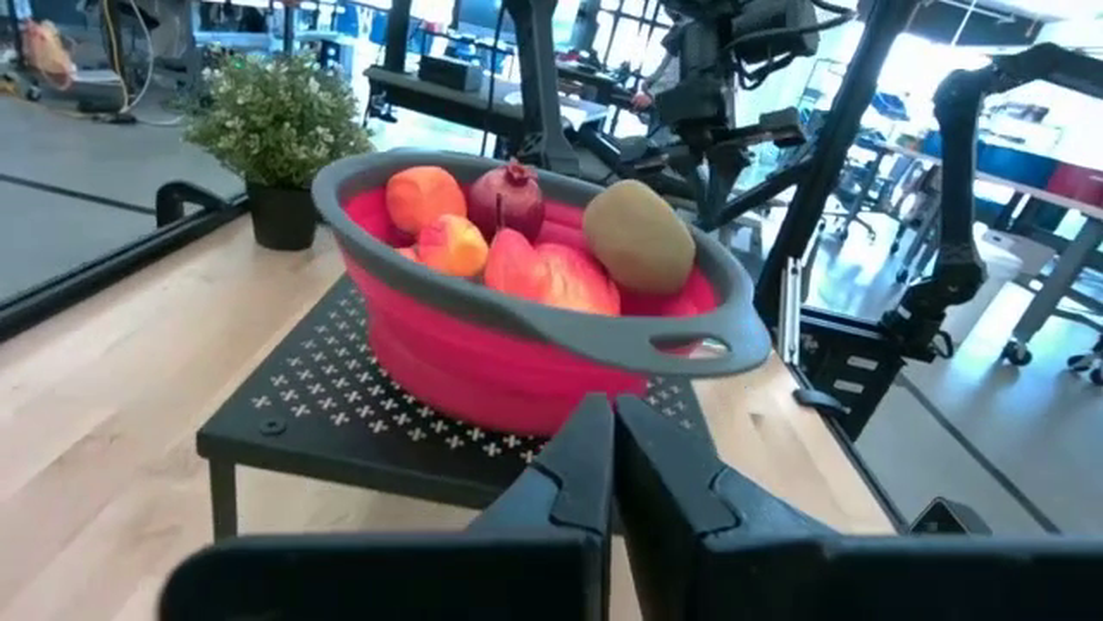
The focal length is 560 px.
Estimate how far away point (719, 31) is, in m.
0.56
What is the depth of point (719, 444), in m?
0.53
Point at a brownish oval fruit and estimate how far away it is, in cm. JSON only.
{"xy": [638, 235], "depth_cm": 28.6}
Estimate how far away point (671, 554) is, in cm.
6.9
